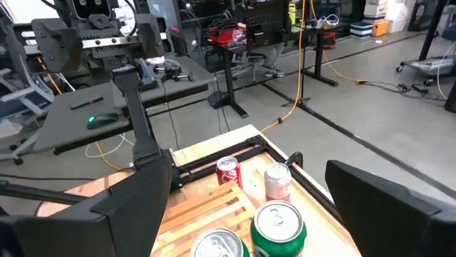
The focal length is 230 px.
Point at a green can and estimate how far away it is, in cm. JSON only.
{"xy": [278, 228], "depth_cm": 25.2}
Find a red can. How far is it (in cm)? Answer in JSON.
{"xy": [229, 167], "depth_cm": 58.8}
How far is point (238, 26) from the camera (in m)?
2.53
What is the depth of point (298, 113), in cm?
260.3
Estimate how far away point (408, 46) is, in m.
3.97
